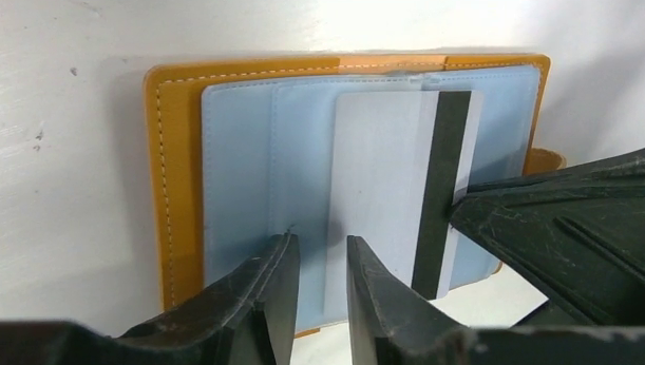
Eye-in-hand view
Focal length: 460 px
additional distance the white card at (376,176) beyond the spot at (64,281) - 3.5 cm
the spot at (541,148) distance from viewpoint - 21.4 cm
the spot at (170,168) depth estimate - 12.6 cm
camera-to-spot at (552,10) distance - 18.5 cm
